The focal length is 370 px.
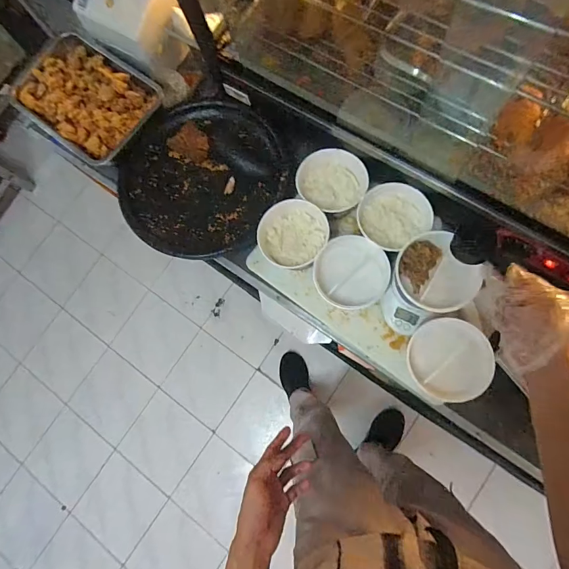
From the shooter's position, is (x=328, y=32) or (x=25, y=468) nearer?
(x=328, y=32)

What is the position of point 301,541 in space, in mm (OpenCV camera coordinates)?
(27, 395, 564)

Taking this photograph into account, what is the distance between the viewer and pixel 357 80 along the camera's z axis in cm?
63.9

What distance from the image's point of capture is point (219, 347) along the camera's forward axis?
1518 mm

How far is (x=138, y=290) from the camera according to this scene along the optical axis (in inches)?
63.40

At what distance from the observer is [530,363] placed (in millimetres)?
416

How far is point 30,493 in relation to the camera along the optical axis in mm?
1586

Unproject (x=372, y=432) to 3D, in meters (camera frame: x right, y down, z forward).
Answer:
(0.323, 0.539, 1.339)

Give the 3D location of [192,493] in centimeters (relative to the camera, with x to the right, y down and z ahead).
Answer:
(-35.9, 82.1, 143.8)

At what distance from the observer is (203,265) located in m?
1.568

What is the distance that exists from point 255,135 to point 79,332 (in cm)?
134.8

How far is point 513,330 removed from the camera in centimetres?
44.0

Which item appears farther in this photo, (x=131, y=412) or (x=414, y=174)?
(x=131, y=412)

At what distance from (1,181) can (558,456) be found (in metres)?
2.207

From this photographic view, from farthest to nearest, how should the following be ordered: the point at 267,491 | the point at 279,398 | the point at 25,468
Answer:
1. the point at 25,468
2. the point at 279,398
3. the point at 267,491

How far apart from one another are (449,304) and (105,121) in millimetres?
736

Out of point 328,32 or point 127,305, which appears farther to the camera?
point 127,305

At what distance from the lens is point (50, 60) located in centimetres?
78.1

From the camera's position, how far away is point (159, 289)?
5.260 feet

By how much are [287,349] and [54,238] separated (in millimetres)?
1205

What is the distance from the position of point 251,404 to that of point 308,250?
0.953 meters

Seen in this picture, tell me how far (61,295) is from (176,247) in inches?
49.28

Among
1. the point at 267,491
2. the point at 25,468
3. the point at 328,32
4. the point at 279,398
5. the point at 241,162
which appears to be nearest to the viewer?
the point at 267,491
